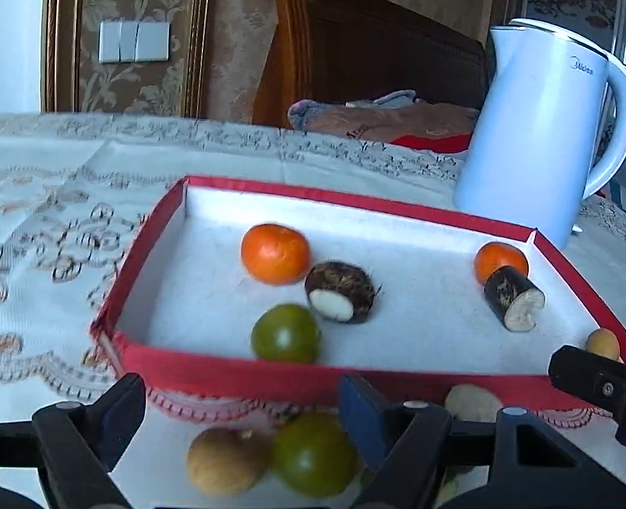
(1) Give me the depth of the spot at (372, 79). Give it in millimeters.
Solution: 1487 mm
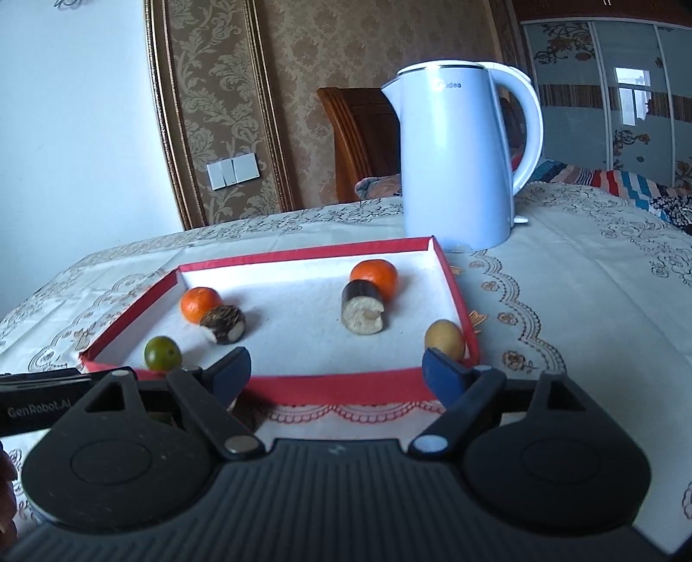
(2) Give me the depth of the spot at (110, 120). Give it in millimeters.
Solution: 771 mm
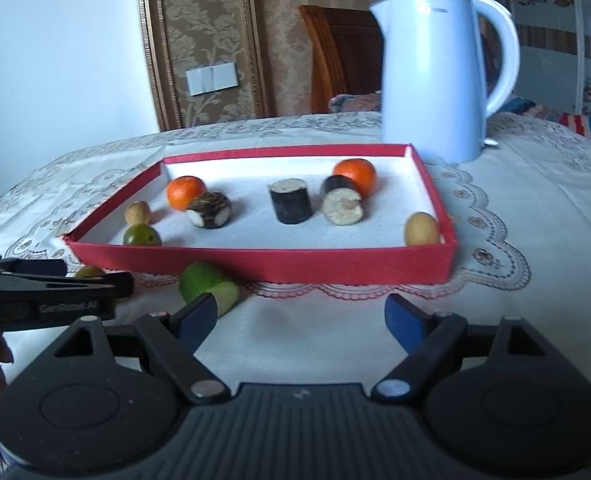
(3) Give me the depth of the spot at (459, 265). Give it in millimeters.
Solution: 206 mm
